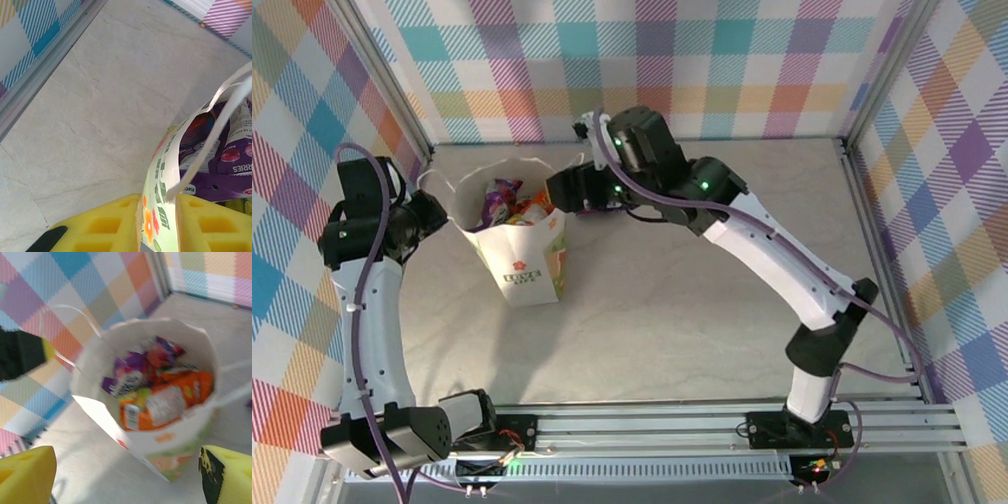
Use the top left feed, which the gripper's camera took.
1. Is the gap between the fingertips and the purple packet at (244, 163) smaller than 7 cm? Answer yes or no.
No.
